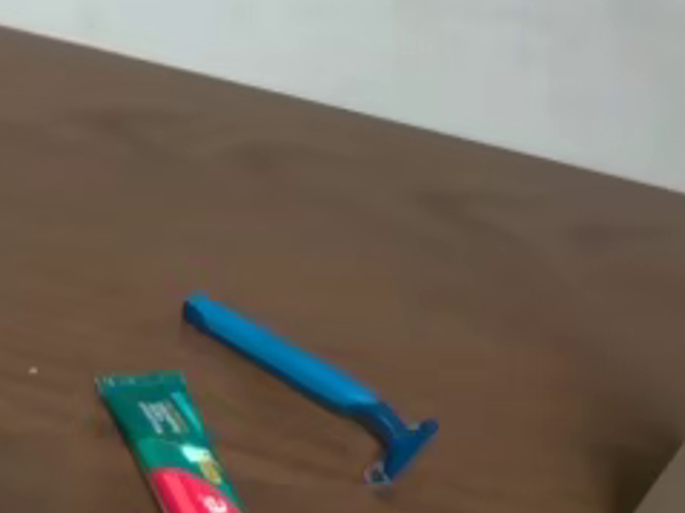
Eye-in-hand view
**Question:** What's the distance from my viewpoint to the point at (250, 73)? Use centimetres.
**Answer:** 60.7

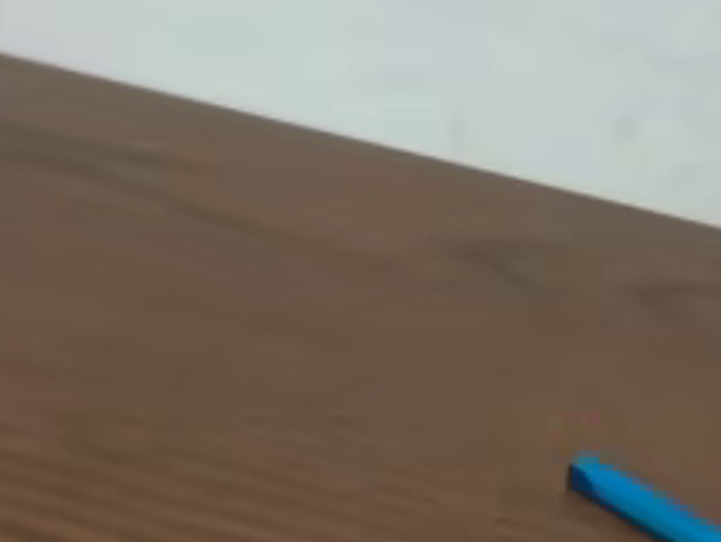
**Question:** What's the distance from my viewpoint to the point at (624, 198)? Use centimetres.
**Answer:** 60.5

